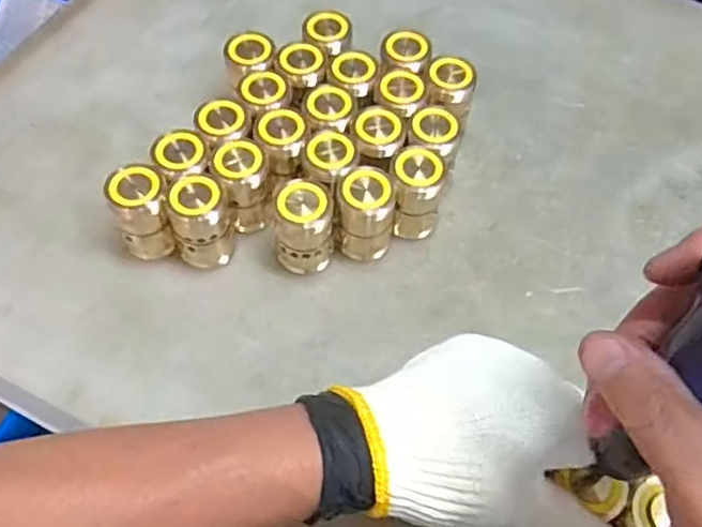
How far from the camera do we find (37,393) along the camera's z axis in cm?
42.3

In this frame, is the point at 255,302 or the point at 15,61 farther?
the point at 15,61

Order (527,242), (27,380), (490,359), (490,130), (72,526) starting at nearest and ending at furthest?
(72,526) < (490,359) < (27,380) < (527,242) < (490,130)

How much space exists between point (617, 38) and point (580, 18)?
1.53 inches

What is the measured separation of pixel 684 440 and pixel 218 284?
33.0 cm

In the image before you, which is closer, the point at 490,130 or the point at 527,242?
the point at 527,242

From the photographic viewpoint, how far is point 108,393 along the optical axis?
0.423 metres

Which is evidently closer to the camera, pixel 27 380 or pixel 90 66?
pixel 27 380

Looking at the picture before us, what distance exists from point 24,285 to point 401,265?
263mm

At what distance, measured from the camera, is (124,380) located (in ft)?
1.398

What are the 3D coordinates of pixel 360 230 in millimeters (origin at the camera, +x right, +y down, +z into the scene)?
(6, -22, 444)

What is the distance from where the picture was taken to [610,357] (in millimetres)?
216

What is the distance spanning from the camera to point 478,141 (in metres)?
0.532

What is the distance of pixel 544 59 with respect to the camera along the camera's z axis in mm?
568

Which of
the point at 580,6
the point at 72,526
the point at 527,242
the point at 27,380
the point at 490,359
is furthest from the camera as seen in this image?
the point at 580,6

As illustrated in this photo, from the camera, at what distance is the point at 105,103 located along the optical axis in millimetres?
550

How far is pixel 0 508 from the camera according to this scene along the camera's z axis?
0.815 ft

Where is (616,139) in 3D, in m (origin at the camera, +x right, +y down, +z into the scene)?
(0.221, -0.103, 0.545)

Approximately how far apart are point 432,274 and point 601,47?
28.9 cm

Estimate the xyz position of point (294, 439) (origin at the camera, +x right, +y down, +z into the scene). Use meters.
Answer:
(-0.024, 0.076, 0.284)

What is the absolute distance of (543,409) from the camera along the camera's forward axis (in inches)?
11.79

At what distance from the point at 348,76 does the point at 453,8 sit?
19.1 centimetres

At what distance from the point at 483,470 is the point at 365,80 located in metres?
0.302
